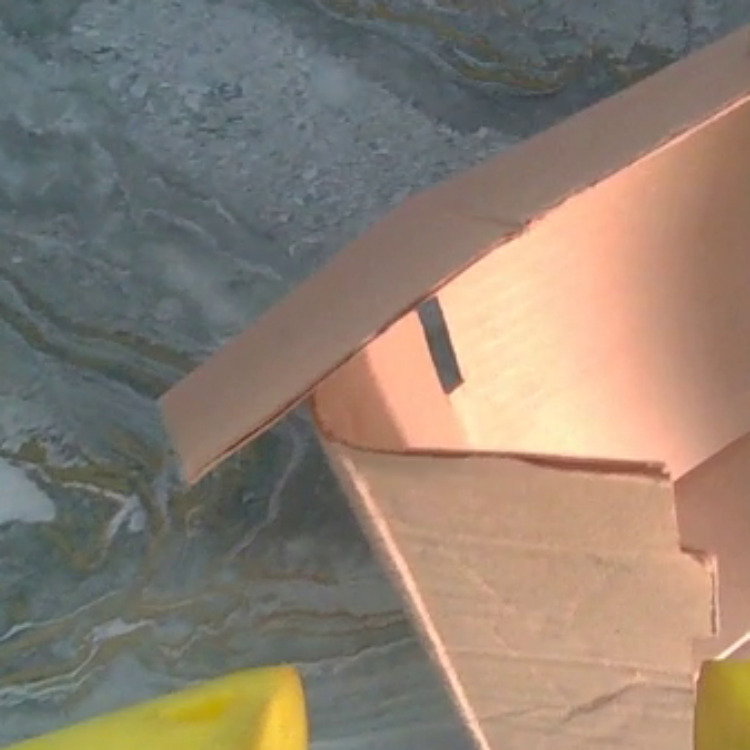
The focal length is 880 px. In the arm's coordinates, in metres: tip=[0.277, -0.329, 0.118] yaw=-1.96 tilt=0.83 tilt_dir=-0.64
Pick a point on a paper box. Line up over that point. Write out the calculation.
Paper box: at (566, 595)
Where the gripper would land: (376, 707)
Offset right in the picture ≈ 0.010 m
Offset up in the picture ≈ 0.014 m
Picture right, in the arm's axes = (cos(yaw), sin(yaw)) = (cos(-1.96), sin(-1.96)) = (-0.379, -0.925)
Picture up, in the arm's axes = (-sin(yaw), cos(yaw)) = (0.925, -0.379)
Move = offset right × picture right + offset up × picture up = 0.010 × (-0.379, -0.925) + 0.014 × (0.925, -0.379) = (0.009, -0.015) m
New position = tip + move = (0.277, -0.329) + (0.009, -0.015) = (0.286, -0.344) m
Distance to move = √(0.009² + (-0.015)²) = 0.017 m
Already lined up (within 0.02 m)? 0.017 < 0.02, so yes
